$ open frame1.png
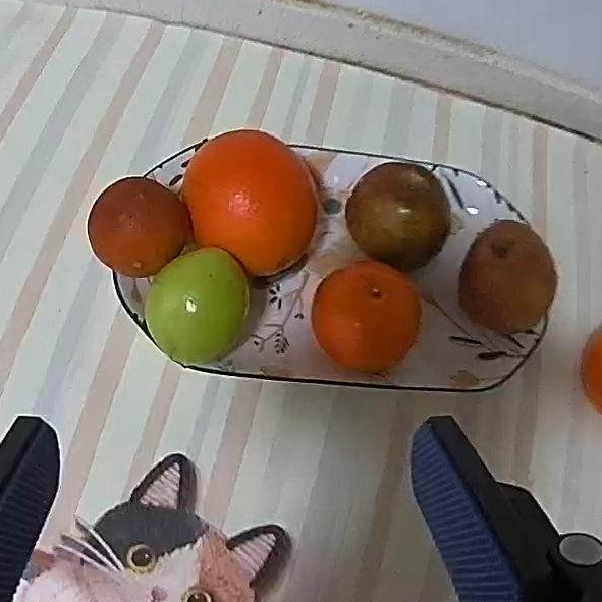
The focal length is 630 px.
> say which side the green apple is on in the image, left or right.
left
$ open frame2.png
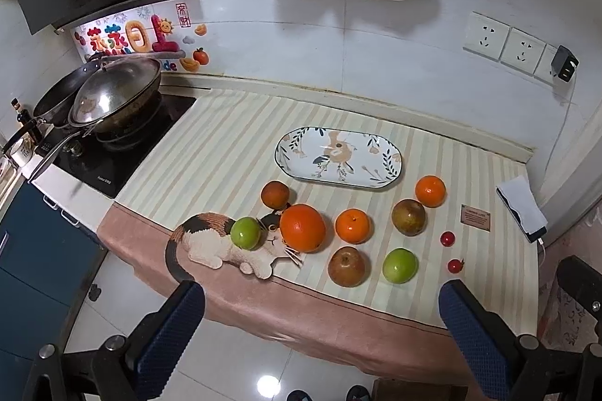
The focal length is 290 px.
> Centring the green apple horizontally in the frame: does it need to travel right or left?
left
